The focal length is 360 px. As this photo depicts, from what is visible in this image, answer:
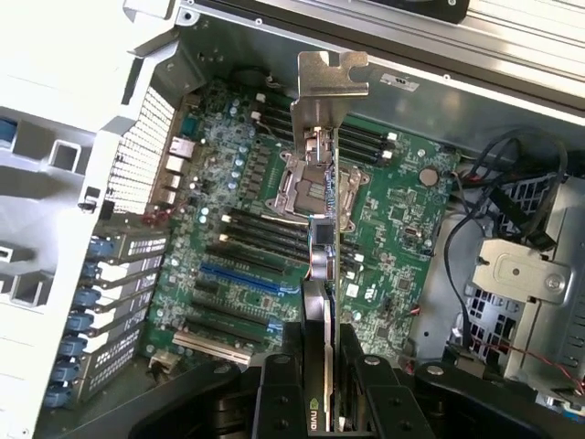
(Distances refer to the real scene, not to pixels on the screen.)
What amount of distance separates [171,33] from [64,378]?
0.272 m

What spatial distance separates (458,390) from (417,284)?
31.8 cm

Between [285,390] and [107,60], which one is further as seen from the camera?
[107,60]

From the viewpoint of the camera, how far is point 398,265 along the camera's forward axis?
40.1cm

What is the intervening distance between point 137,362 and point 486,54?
533 millimetres

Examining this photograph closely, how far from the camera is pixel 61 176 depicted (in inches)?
16.34

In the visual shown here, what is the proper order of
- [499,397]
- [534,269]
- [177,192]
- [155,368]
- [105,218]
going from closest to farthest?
1. [499,397]
2. [105,218]
3. [534,269]
4. [155,368]
5. [177,192]

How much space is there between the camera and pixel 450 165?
1.316 ft

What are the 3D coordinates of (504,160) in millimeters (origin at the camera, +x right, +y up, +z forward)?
(226, 67, 384)

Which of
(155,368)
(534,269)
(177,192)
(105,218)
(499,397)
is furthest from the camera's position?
(177,192)

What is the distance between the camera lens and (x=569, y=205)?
32.3 centimetres

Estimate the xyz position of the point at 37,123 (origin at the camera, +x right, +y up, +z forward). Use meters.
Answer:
(-0.301, 0.117, 0.421)

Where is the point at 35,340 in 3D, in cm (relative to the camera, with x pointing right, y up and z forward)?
(-30.5, -13.9, 42.3)

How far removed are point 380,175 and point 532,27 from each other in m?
0.254

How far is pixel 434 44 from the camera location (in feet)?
1.374

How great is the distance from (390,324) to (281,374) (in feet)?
1.060

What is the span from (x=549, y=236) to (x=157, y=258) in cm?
37.6

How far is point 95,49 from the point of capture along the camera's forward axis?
422 mm

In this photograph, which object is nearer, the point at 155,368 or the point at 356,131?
the point at 155,368

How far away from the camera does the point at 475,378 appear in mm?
104

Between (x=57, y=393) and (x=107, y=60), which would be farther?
(x=107, y=60)

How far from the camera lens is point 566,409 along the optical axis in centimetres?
27.0

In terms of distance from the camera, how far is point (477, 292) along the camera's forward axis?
1.320 feet
